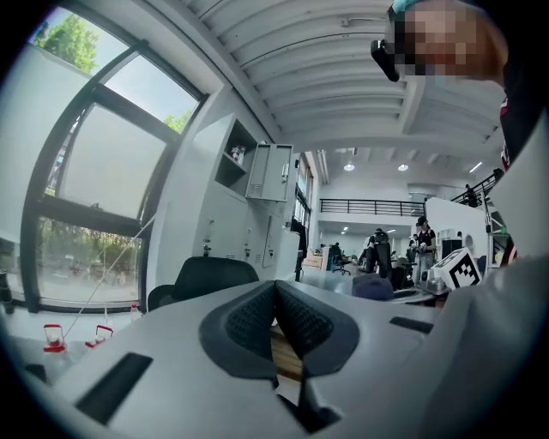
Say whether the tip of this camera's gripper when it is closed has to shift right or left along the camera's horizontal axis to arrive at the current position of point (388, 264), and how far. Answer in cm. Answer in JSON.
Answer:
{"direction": "right", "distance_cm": 163.1}

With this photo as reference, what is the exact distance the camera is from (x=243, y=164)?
908 millimetres

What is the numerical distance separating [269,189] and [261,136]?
1.387m

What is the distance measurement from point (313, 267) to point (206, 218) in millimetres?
5238

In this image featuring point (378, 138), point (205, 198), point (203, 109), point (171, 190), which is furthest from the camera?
point (378, 138)

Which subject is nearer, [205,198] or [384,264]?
[205,198]

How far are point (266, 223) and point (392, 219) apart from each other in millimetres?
6691

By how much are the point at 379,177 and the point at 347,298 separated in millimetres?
7281

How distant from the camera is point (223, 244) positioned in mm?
643

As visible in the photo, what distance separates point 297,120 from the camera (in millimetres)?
1742

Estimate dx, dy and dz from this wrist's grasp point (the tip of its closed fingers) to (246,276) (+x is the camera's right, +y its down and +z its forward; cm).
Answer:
(-13.7, 21.7, 44.0)

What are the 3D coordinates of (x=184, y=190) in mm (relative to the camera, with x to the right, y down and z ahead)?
(-515, -147, 641)

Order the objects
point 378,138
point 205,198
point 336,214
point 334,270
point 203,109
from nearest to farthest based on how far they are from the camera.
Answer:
point 205,198 → point 203,109 → point 378,138 → point 334,270 → point 336,214

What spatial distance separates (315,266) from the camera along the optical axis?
499.8 cm

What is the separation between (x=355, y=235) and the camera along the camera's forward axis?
5.494 m

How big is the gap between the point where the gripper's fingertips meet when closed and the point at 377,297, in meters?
0.192

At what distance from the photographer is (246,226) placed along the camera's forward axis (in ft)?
2.680

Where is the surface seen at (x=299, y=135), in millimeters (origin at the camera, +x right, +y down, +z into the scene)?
(405, -1360, 1938)

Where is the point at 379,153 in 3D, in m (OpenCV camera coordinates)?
(4.617, -2.834, 4.527)

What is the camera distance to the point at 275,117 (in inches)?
69.05

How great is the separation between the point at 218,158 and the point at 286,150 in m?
0.486

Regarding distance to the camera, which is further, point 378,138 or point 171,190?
point 378,138

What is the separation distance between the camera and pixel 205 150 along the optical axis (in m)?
0.647

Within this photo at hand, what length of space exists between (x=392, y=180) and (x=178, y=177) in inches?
293.66

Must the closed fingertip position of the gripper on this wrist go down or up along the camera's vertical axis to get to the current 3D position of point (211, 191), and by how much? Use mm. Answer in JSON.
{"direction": "up", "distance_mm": 171}

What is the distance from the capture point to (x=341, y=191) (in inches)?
230.92

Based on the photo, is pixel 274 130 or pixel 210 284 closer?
pixel 210 284
